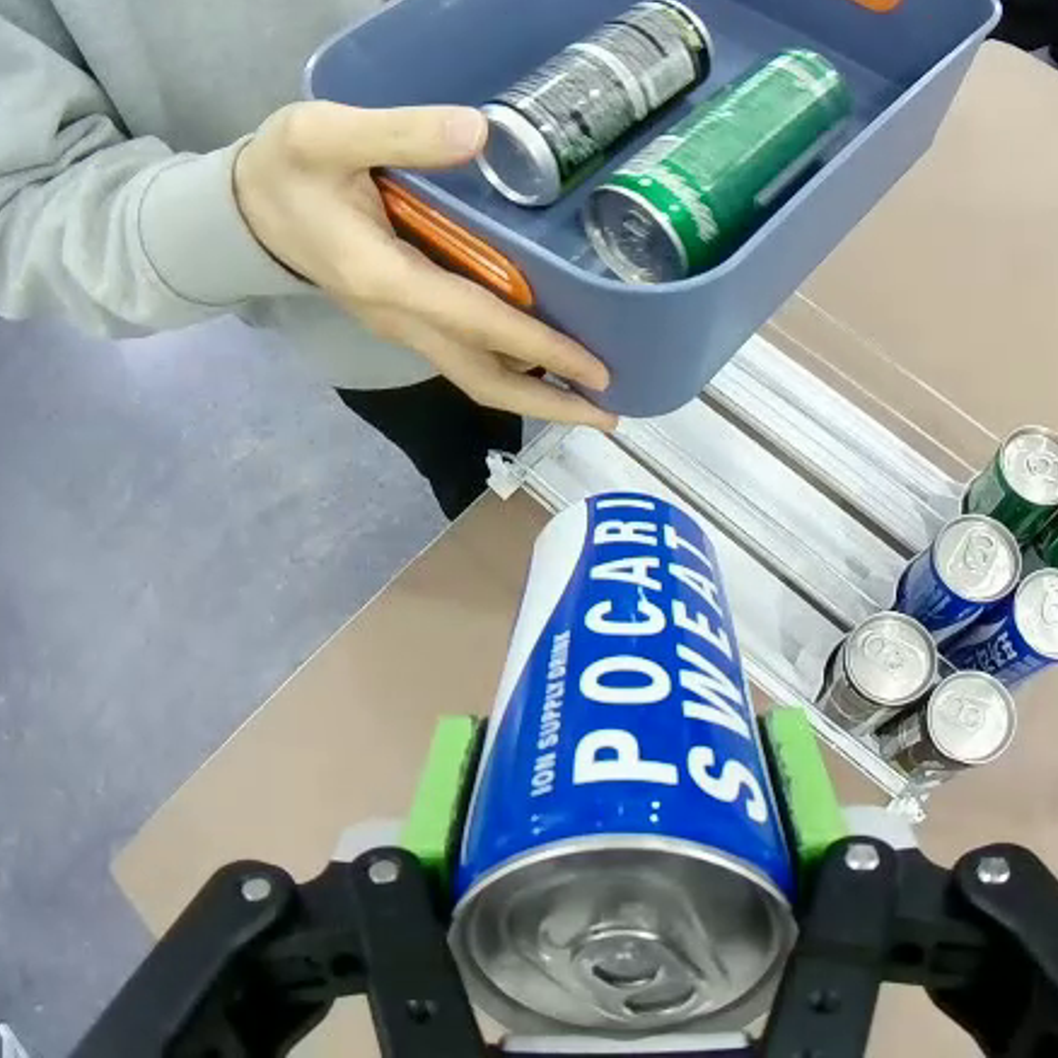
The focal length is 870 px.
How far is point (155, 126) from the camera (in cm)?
41.6
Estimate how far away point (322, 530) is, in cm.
159.9
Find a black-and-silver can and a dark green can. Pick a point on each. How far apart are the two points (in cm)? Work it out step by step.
Black-and-silver can: at (597, 92), depth ≈ 34.4 cm
Dark green can: at (721, 160), depth ≈ 32.0 cm
Gap across the image ≈ 6.3 cm
Depth gap = 34.4 - 32.0 = 2.4 cm
Distance = √(gap across the image² + depth gap²) = √(6.3² + 2.4²) = 6.7 cm
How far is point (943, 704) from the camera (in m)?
0.44
